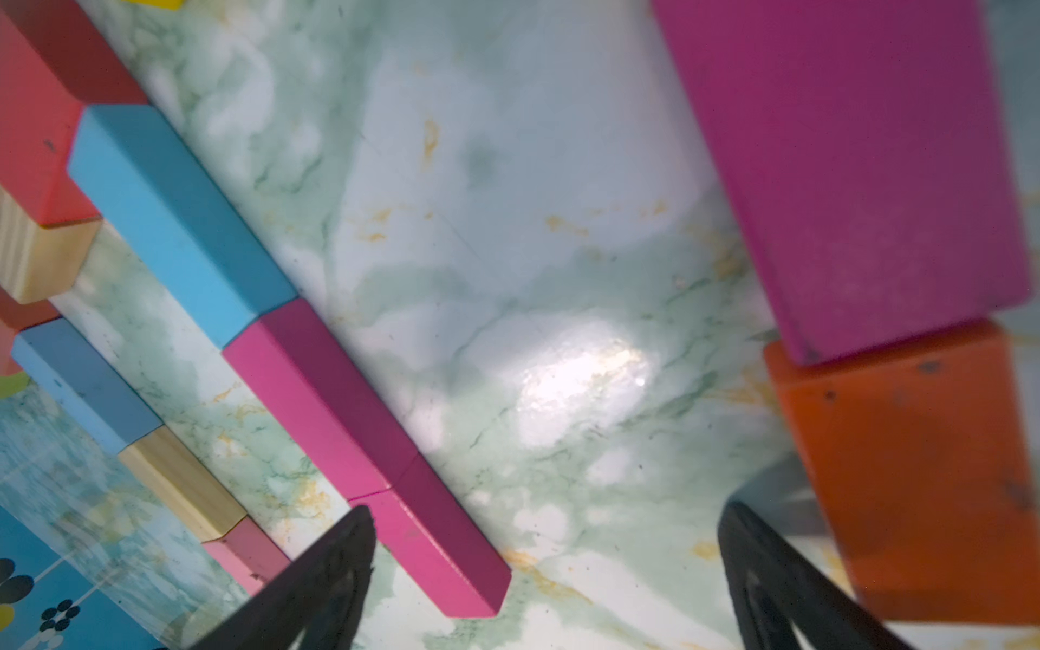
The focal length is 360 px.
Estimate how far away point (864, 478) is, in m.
0.065
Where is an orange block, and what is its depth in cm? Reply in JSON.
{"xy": [904, 423], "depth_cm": 5.8}
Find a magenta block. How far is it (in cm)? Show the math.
Pixel: (287, 357)
Edges: (257, 319), (391, 485)
Size in the image = √((391 − 257)² + (485 − 319)²) = 213 px
Physical size ≈ 5.9 cm
Depth = focal length × physical size ÷ size in the image = 360 × 5.9 ÷ 213 = 10.0 cm
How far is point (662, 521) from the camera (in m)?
0.104
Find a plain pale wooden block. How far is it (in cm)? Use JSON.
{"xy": [160, 461], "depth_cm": 17.7}
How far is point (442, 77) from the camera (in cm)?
7.2
